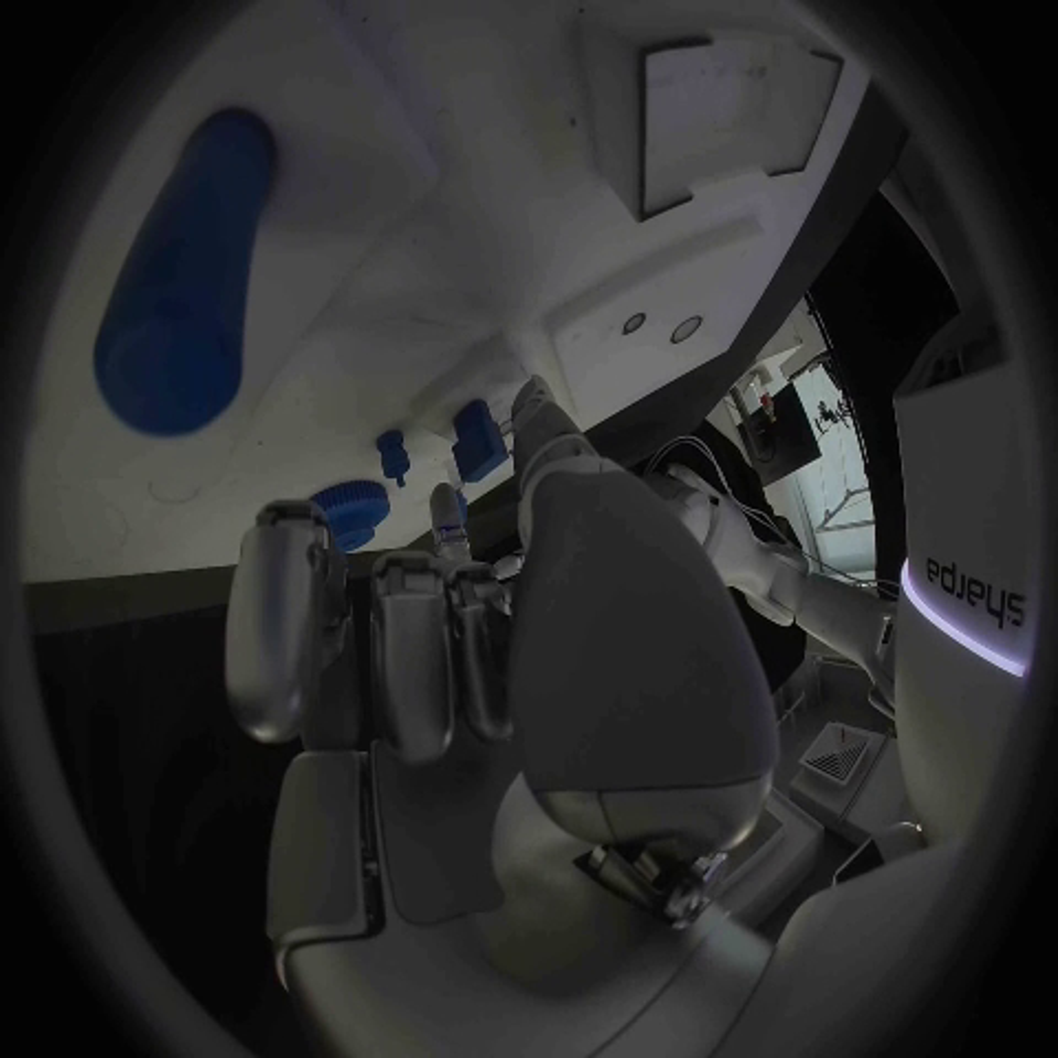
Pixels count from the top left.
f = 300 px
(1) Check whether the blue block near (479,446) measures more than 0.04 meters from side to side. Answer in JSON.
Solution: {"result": false}
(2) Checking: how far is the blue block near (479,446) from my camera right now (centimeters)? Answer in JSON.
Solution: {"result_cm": 13.0}
